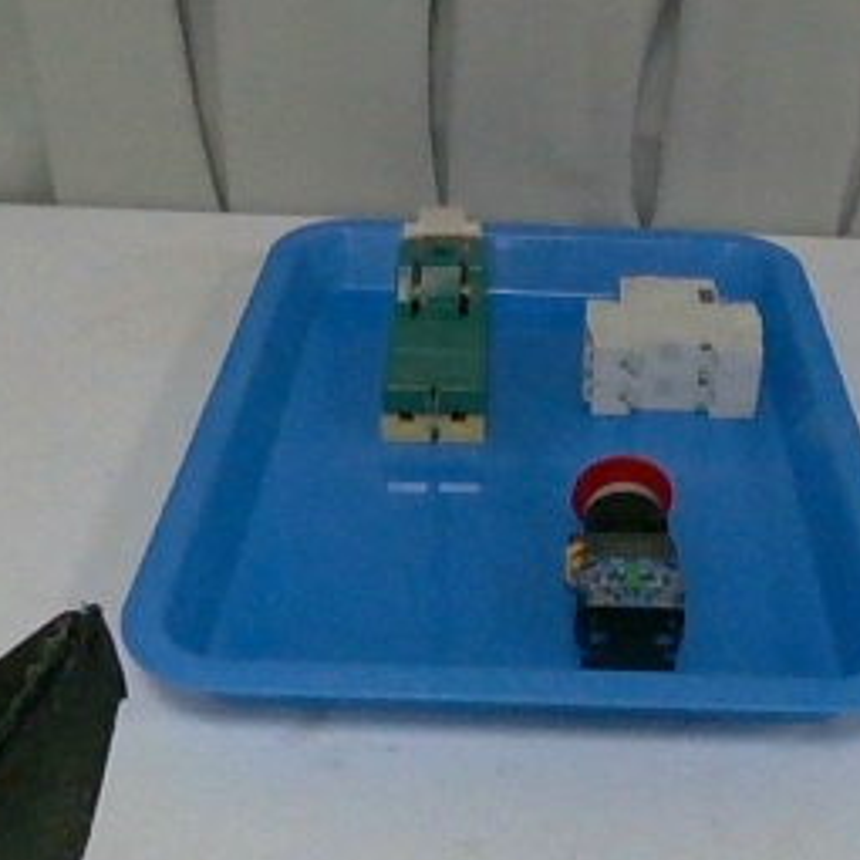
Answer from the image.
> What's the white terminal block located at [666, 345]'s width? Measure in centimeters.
around 7.5 cm
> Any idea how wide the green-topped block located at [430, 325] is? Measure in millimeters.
around 41 mm
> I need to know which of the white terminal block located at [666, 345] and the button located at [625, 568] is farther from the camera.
the white terminal block
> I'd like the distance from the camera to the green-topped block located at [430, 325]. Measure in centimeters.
around 59.6 cm
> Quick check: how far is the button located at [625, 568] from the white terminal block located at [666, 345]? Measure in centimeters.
around 14.6 cm
